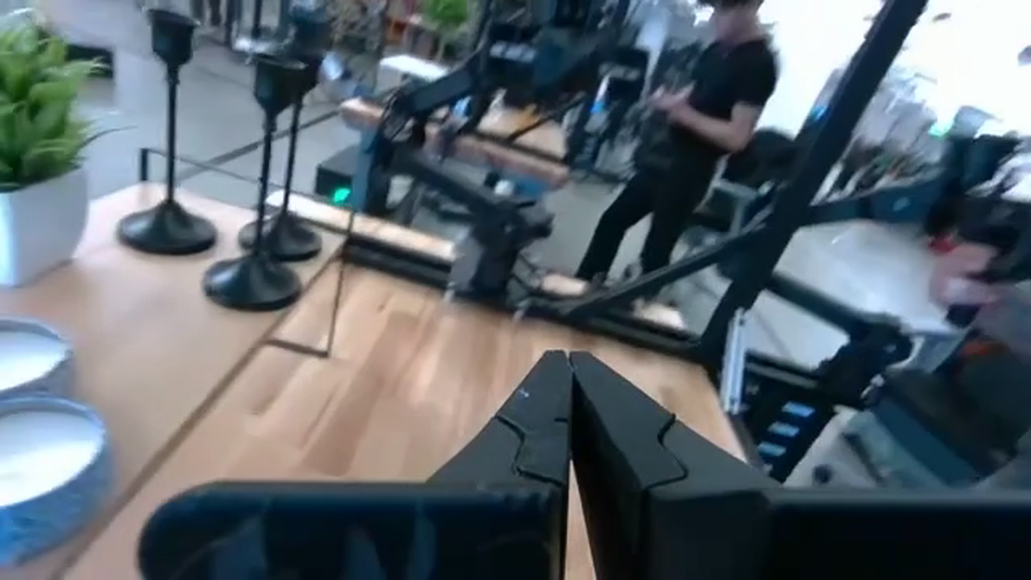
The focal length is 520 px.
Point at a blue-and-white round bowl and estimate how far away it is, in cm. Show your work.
Location: (55, 450)
Endpoints: (57, 398), (57, 543)
Size in pixels = 543 - 398 = 145 px
Physical size ≈ 6.0 cm
Distance = focal length * physical size / size in pixels = 520 * 6.0 / 145 = 21.5 cm
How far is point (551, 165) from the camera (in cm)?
192.5
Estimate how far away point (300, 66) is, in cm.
34.0
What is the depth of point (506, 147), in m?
1.942
